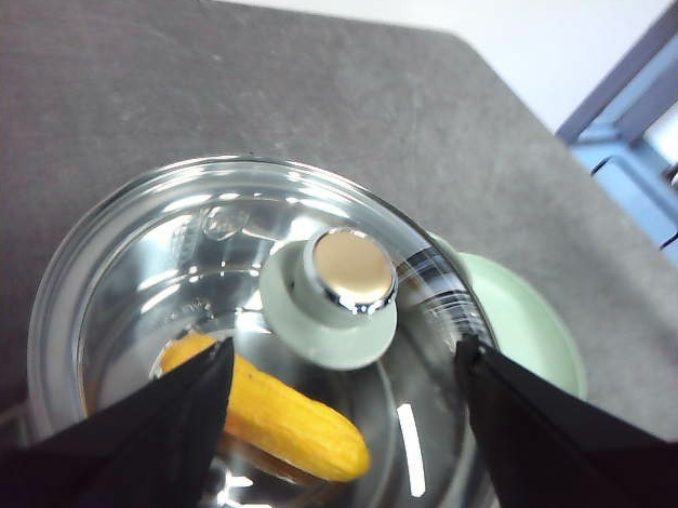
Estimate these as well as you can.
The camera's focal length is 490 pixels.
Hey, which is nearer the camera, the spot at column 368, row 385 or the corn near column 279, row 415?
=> the corn near column 279, row 415
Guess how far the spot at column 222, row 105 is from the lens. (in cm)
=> 55.7 centimetres
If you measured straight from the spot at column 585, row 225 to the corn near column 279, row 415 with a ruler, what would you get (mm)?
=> 625 millimetres
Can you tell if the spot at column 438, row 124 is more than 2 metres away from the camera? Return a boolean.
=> false
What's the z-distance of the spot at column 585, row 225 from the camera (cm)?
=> 72.7 centimetres
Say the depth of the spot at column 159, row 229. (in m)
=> 0.279 metres
